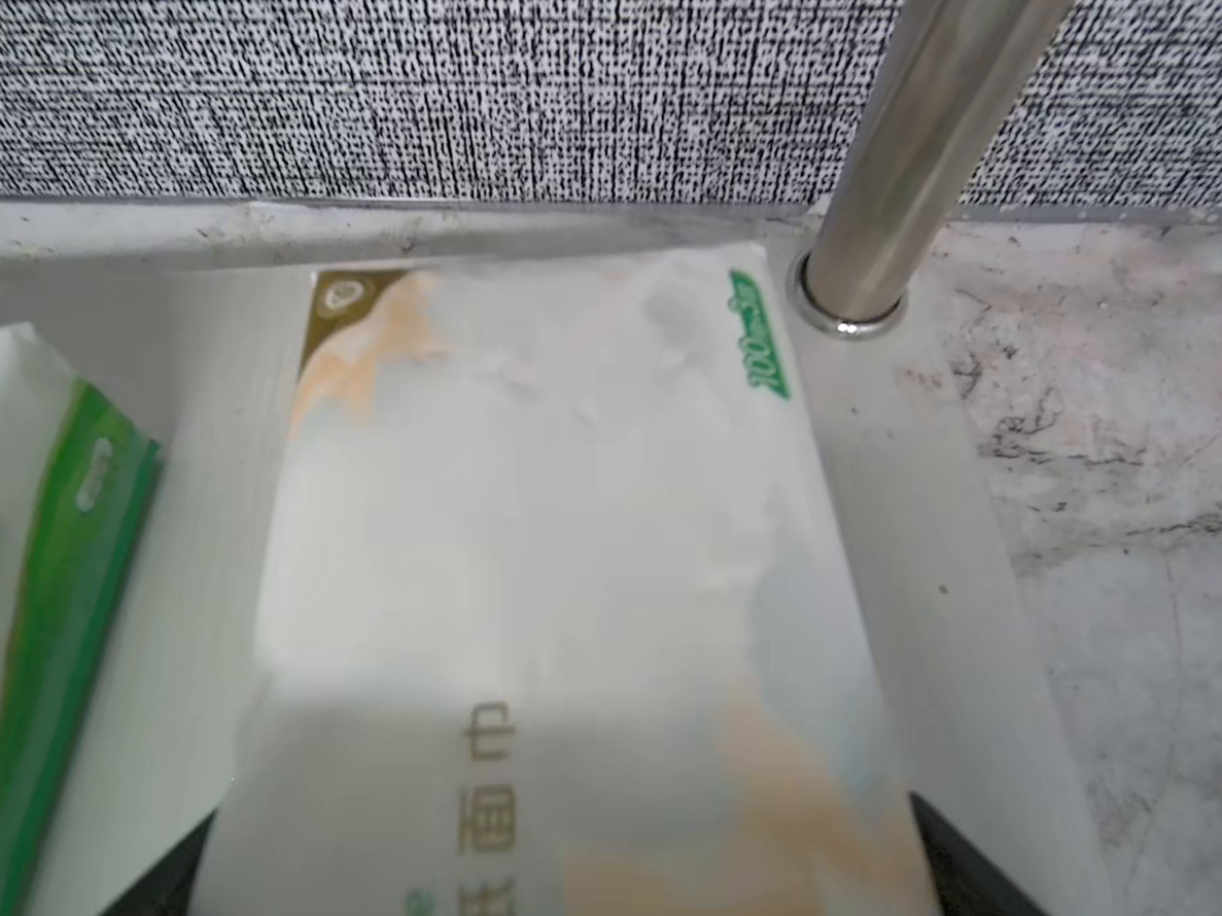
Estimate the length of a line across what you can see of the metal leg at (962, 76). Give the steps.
Real size ≈ 2.5 cm
Opposite edges: (891, 36), (1013, 105)
Apparent size = √((1013 − 891)² + (105 − 36)²) = 140 px
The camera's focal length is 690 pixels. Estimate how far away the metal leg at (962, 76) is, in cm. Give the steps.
Depth = focal length × real size ÷ apparent size = 690 × 2.5 ÷ 140 = 12.3 cm
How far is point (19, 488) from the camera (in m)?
0.13
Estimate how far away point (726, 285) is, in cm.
11.2
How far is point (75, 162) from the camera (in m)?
0.32
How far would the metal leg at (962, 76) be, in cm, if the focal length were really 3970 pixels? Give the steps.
Depth = focal length × real size ÷ apparent size = 3970 × 2.5 ÷ 140 = 70.9 cm
